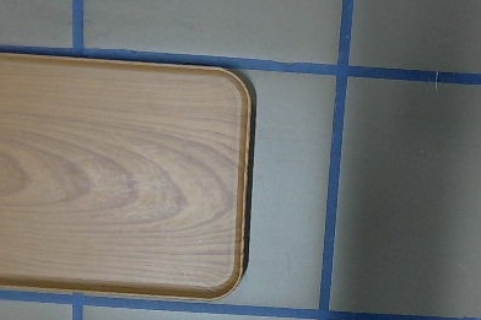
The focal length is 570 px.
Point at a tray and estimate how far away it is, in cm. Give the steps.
Pixel: (79, 173)
Edges: (74, 288), (88, 59)
Apparent size = √((88 − 74)² + (288 − 59)²) = 229 px
True size ≈ 22.1 cm
Distance = focal length × true size ÷ apparent size = 570 × 22.1 ÷ 229 = 55.0 cm
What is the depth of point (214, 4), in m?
0.512
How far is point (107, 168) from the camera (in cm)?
53.4
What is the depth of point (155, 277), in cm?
55.1
